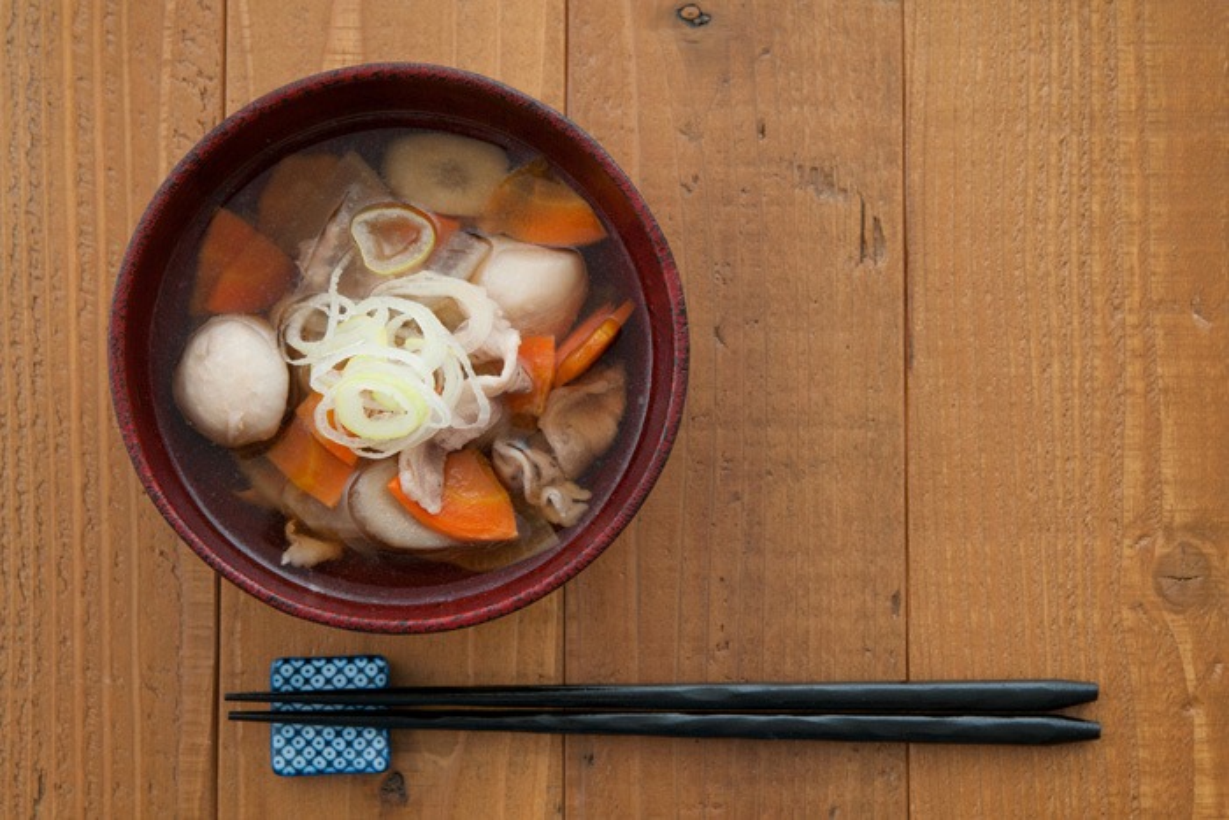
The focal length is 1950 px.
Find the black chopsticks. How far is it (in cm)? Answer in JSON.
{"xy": [704, 708], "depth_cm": 50.4}
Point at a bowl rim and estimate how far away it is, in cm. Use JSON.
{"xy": [639, 441], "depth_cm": 47.5}
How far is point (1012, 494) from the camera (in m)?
0.521
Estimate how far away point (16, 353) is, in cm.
51.0
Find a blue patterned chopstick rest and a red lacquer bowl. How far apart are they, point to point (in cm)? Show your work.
Blue patterned chopstick rest: pixel (327, 740), depth ≈ 50.4 cm
Red lacquer bowl: pixel (215, 474), depth ≈ 47.2 cm
Offset in the image plane ≈ 7.3 cm
Depth offset = 50.4 − 47.2 = 3.2 cm
Distance = √(offset in the image plane² + depth offset²) = √(7.3² + 3.2²) = 8.0 cm
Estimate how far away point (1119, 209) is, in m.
0.526
